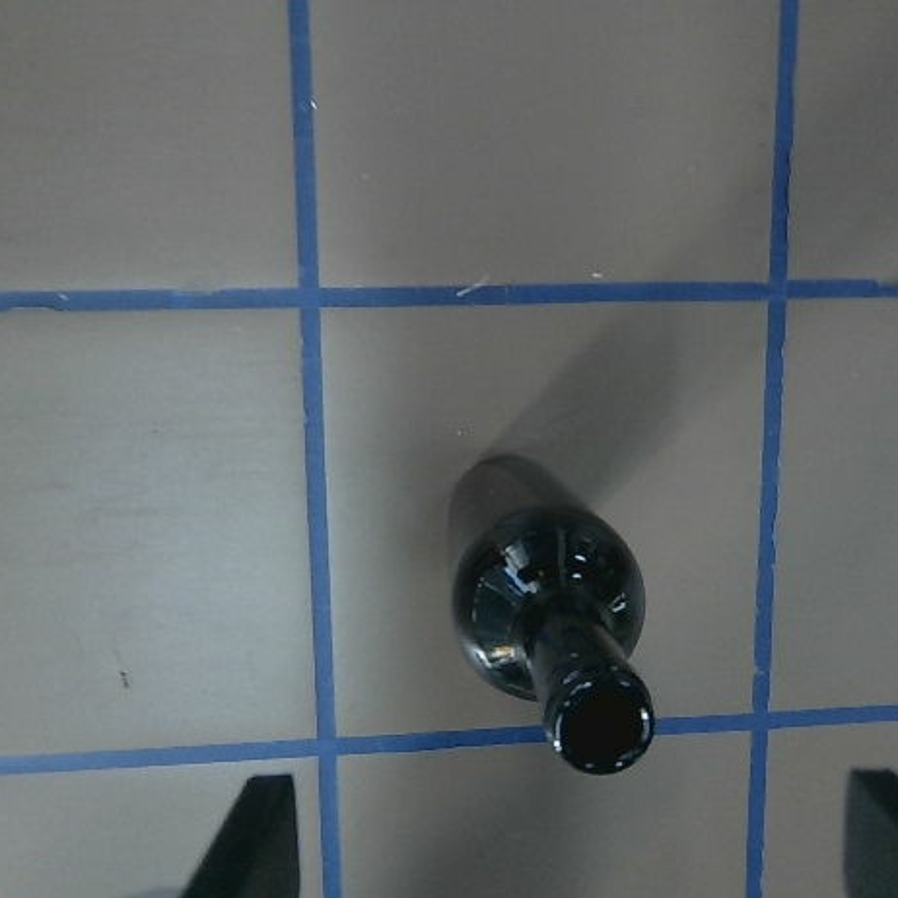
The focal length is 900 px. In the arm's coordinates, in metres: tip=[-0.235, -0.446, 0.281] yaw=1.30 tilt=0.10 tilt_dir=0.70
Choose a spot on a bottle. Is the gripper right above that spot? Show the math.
Bottle: at (549, 597)
Spot straight below the gripper: (496, 570)
Offset right in the picture ≈ 0.016 m
Offset up in the picture ≈ -0.007 m
Picture right, in the arm's axes = (cos(yaw), sin(yaw)) = (cos(1.30), sin(1.30)) = (0.267, 0.964)
Picture up, in the arm's axes = (-sin(yaw), cos(yaw)) = (-0.964, 0.267)
Move = offset right · picture right + offset up · picture up = 0.016 · (0.267, 0.964) + (-0.007) · (-0.964, 0.267) = (0.011, 0.014) m
Goal = tip + move = (-0.235, -0.446) + (0.011, 0.014) = (-0.224, -0.432) m
Distance to move = √(0.011² + 0.014²) = 0.018 m
Lined up (within 0.02 m)? 0.018 < 0.02, so yes
